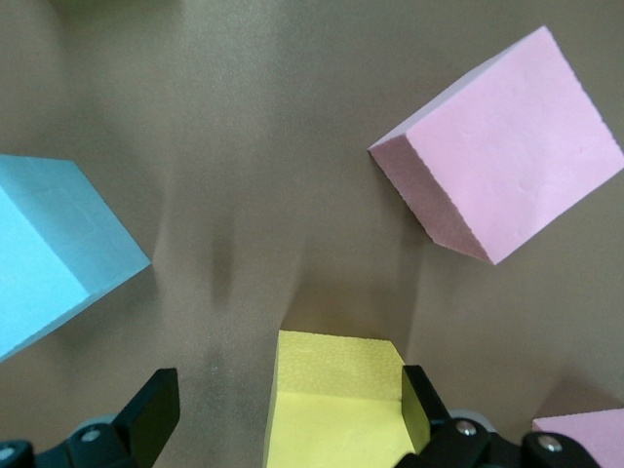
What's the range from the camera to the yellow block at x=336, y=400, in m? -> 0.137 m
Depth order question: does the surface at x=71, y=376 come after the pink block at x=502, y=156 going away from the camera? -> Yep
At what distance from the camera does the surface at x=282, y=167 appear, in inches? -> 7.3 in
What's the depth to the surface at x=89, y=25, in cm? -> 17.0 cm
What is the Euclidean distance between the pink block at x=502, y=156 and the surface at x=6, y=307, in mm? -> 179 mm
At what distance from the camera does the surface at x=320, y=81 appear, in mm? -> 180 mm
